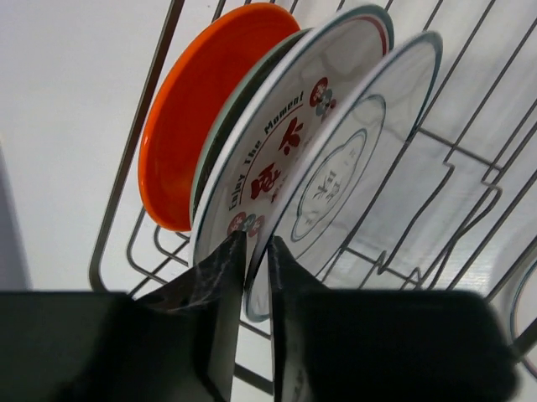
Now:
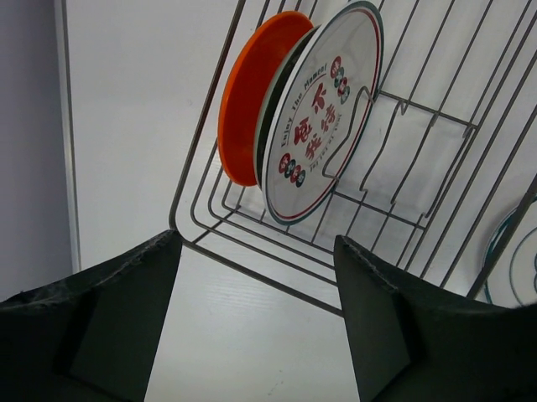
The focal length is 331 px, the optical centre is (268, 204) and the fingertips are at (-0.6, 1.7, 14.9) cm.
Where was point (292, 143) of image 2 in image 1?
[248, 200]
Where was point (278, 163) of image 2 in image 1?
[227, 228]
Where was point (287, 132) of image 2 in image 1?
[237, 192]
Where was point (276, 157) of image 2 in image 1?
[219, 225]
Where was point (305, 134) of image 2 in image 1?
[270, 182]
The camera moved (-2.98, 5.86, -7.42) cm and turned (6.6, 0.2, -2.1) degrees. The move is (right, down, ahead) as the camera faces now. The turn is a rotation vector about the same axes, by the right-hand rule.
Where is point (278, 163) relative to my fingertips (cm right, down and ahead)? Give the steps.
Match in image 1: (227, 228)
Lens distortion: small
Corrected for the turn = (227, 228) rotated by (-6.6, -0.2, 2.1) degrees = (224, 265)
Disparity in y = 265 - 163 = 102 px
Pixels from centre = 265 - 204 = 61 px
Depth = (focal length × move down - pixels from centre × move ahead) / disparity = (331 × 5.86 - 61 × (-7.42)) / 102 = (1939.66 - (-452.62)) / 102 = 2392.28 / 102 = 23.5 cm
Right of the camera = (x - centre x) × depth / focal length = (278 - 268) × 23.5 / 331 = 0.7 cm
Down from the camera = (y - centre y) × depth / focal length = (163 - 204) × 23.5 / 331 = -2.9 cm
From the fingertips = (right, down, depth) - fingertips = (0.7, -2.9, 23.5) - (-0.6, 1.7, 14.9) = (1.3, -4.6, 8.6) cm
Between the fingers? no
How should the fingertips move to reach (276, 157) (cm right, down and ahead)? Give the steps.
Match in image 1: (219, 225)
Lens distortion: small
Corrected for the turn = (219, 225) rotated by (-6.6, -0.2, 2.1) degrees = (216, 262)
Disparity in y = 262 - 157 = 105 px
Pixels from centre = 262 - 204 = 58 px
Depth = (focal length × move down - pixels from centre × move ahead) / disparity = (331 × 5.86 - 58 × (-7.42)) / 105 = (1939.66 - (-430.36)) / 105 = 2370.02 / 105 = 22.6 cm
Right of the camera = (x - centre x) × depth / focal length = (276 - 268) × 22.6 / 331 = 0.5 cm
Down from the camera = (y - centre y) × depth / focal length = (157 - 204) × 22.6 / 331 = -3.2 cm
From the fingertips = (right, down, depth) - fingertips = (0.5, -3.2, 22.6) - (-0.6, 1.7, 14.9) = (1.1, -4.9, 7.7) cm
Between the fingers? no
